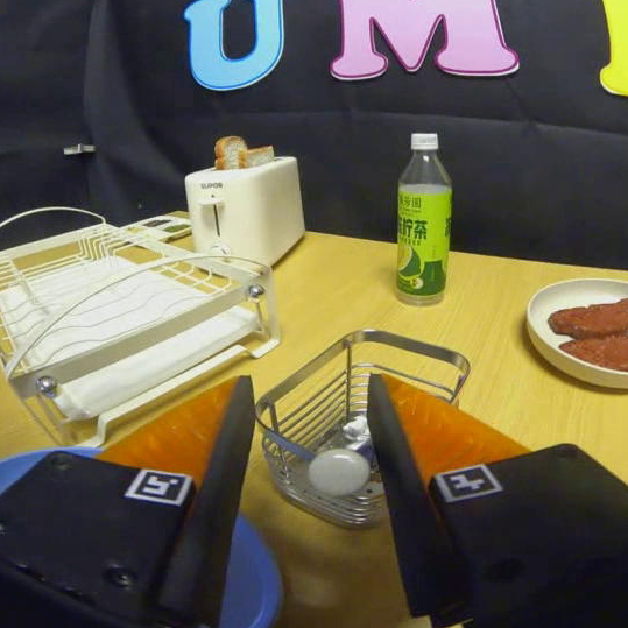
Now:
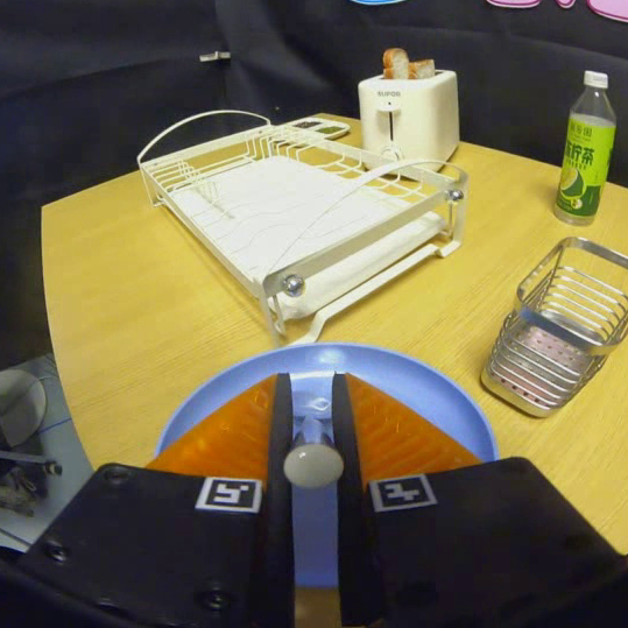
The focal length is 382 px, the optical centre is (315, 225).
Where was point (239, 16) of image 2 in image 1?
[105, 106]
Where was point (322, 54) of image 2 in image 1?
[179, 147]
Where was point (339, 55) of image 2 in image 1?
[193, 147]
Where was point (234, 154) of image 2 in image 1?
[66, 254]
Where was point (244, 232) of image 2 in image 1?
[54, 331]
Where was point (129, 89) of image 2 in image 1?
out of view
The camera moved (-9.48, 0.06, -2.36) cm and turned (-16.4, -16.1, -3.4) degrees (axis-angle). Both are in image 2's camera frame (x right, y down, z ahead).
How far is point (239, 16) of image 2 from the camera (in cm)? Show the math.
In image 1: (105, 106)
Lens distortion: too large to triangulate
Depth by eye ≈ 95.9 cm
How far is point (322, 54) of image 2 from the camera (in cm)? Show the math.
In image 1: (179, 147)
Lens distortion: too large to triangulate
Depth by eye ≈ 86.1 cm
